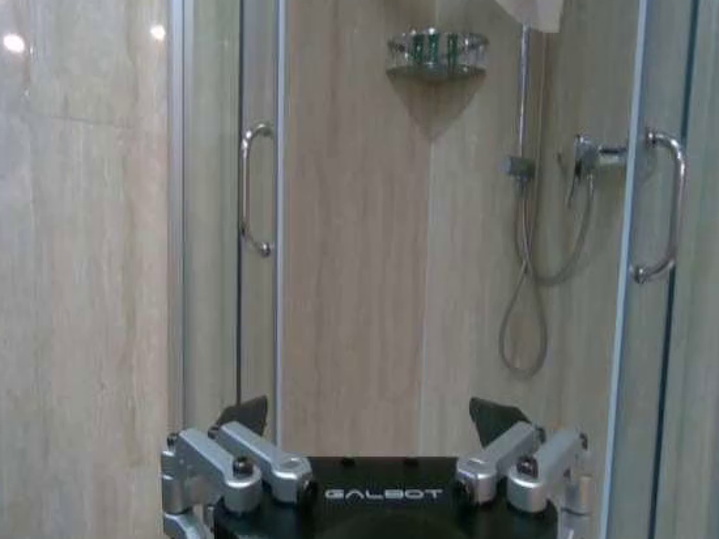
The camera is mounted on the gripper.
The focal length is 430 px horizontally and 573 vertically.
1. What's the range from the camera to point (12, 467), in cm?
The distance from the camera to point (12, 467) is 86.4 centimetres.
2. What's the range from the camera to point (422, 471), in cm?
The distance from the camera to point (422, 471) is 13.8 centimetres.
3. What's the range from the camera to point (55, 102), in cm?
The distance from the camera to point (55, 102) is 86.3 centimetres.
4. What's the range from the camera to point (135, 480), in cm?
The distance from the camera to point (135, 480) is 99.9 centimetres.
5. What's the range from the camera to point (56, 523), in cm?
The distance from the camera to point (56, 523) is 91.6 centimetres.
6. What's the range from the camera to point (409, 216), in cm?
The distance from the camera to point (409, 216) is 143.6 centimetres.
